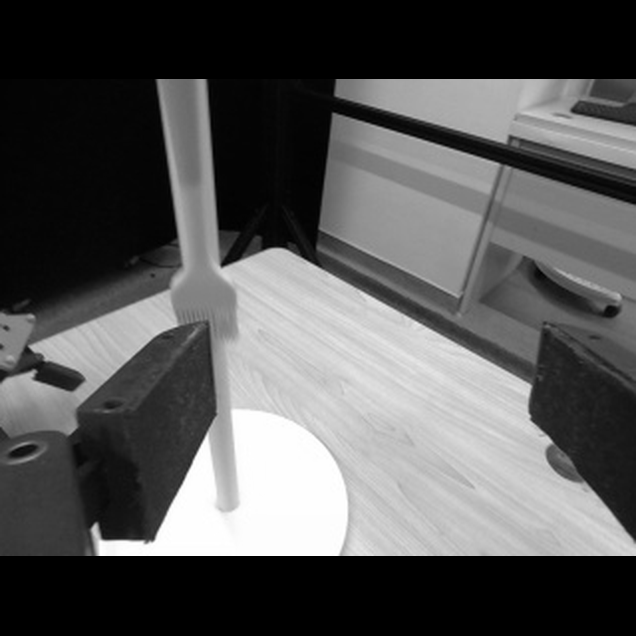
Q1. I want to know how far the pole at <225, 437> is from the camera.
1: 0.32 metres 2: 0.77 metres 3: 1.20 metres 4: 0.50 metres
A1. 1

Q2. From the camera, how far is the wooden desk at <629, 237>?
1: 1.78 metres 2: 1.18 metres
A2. 2

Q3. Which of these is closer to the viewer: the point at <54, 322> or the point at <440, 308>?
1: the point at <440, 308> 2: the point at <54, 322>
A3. 2

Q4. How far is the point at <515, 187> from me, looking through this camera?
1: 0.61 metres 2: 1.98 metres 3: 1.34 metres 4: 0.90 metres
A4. 3

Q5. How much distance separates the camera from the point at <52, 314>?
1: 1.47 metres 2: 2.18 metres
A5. 1

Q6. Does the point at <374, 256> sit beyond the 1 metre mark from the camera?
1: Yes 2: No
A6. 1

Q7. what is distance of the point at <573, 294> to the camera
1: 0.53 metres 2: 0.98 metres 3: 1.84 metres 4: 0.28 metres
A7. 3

